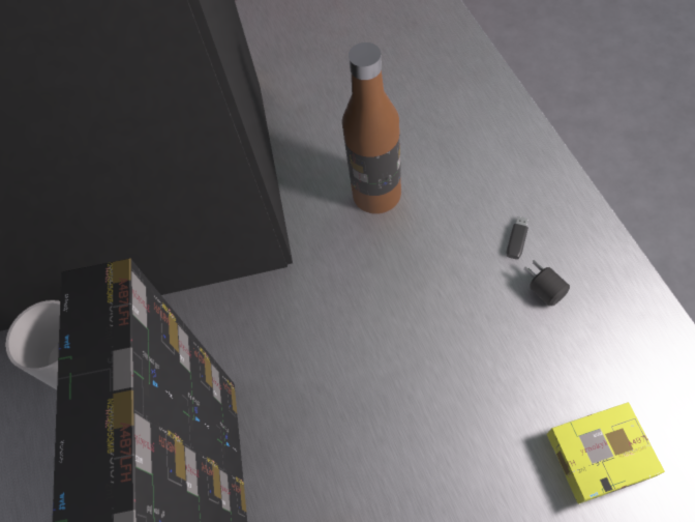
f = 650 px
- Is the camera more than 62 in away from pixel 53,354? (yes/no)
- no
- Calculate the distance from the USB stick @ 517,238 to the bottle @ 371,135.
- Roughly 8.5 in in a straight line.
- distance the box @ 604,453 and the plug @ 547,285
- I get 7.0 in.
